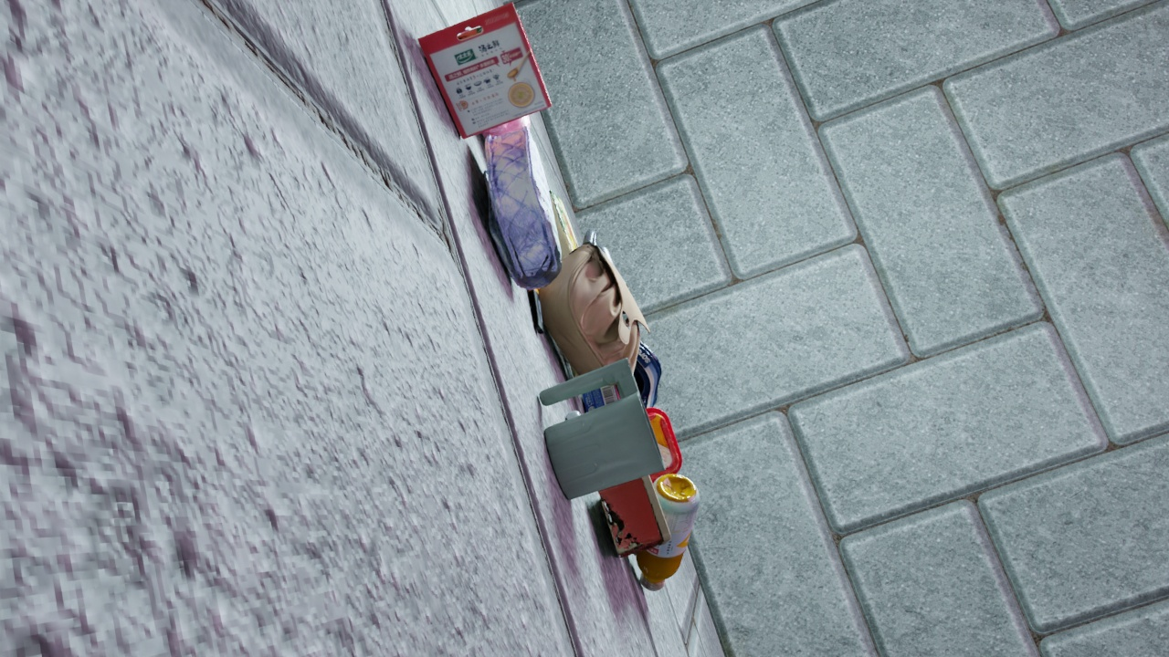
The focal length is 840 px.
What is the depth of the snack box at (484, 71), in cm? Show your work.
Endpoints: (464, 20), (505, 124)
Actual span ≈ 12.6 cm
Span in pixels = sqrt((505 - 464)^2 + (124 - 20)^2) = 112 px
Distance from the camera = focal length * actual span / span in pixels = 840 * 12.6 / 112 = 94.5 cm
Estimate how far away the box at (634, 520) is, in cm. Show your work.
Endpoints: (624, 483), (645, 550)
Actual span ≈ 8.6 cm
Span in pixels = sqrt((645 - 624)^2 + (550 - 483)^2) = 70 px
Distance from the camera = focal length * actual span / span in pixels = 840 * 8.6 / 70 = 103.2 cm
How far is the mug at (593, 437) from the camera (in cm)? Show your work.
Endpoints: (577, 376), (615, 486)
Actual span ≈ 11.9 cm
Span in pixels = sqrt((615 - 577)^2 + (486 - 376)^2) = 116 px
Distance from the camera = focal length * actual span / span in pixels = 840 * 11.9 / 116 = 86.2 cm
